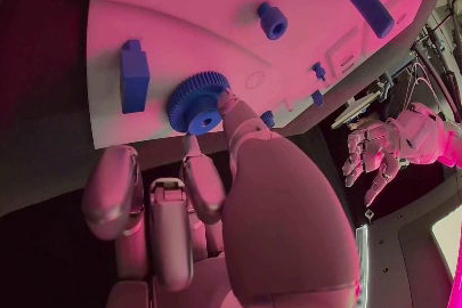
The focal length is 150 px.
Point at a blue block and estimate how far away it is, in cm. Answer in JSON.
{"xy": [135, 77], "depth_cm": 5.8}
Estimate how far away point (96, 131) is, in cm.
9.5
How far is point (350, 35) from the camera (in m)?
0.13
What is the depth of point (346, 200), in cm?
212.5
